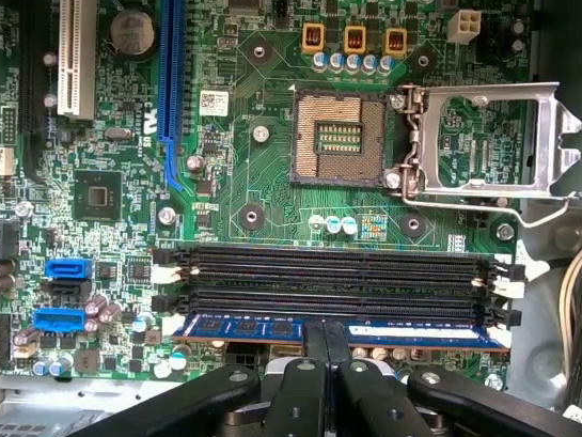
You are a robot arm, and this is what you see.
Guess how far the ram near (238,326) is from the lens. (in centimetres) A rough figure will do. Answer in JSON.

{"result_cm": 18}

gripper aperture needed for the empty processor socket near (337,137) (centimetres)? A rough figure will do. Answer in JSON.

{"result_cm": 4}

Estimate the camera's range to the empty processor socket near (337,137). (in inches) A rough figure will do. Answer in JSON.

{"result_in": 8}

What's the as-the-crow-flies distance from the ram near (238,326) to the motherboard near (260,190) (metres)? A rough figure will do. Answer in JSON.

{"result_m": 0.06}

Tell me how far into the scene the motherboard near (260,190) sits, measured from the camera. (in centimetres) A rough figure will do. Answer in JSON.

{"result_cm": 20}

